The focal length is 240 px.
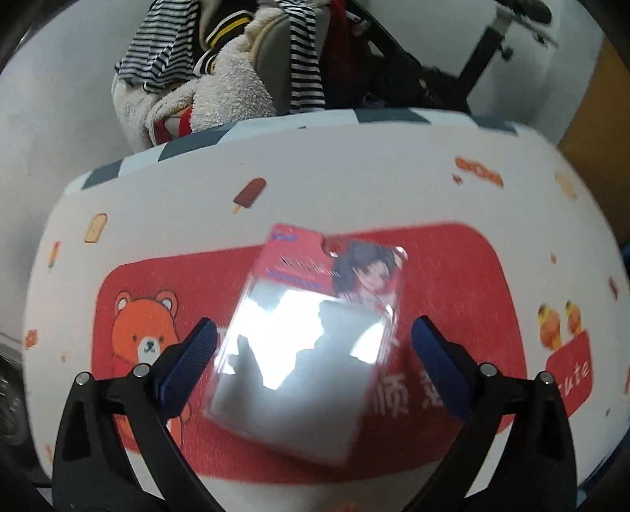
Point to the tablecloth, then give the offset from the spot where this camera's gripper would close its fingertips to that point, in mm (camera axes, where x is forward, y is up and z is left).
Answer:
[453, 276], offset (32, 19, -103)

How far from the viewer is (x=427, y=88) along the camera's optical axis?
0.479m

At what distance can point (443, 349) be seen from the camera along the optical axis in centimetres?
8.2

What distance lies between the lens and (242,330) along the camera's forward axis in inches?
6.07

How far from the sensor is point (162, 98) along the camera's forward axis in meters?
0.430

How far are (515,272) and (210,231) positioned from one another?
26.7 cm

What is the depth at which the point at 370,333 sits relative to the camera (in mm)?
145

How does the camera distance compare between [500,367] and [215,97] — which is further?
[215,97]

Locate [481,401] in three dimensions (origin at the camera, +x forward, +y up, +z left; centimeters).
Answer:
(5.1, -4.6, -5.1)

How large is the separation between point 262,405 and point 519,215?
28.3cm

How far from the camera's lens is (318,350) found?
0.143 meters

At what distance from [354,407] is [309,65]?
1.740ft

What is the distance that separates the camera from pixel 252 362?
143 mm

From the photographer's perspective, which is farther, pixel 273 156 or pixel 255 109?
pixel 255 109

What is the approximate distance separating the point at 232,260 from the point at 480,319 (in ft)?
0.634

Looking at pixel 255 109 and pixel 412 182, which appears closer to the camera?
pixel 412 182

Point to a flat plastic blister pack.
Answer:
(303, 347)

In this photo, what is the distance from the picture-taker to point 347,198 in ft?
0.655

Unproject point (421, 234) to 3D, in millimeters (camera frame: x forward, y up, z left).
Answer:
(179, 15, -84)
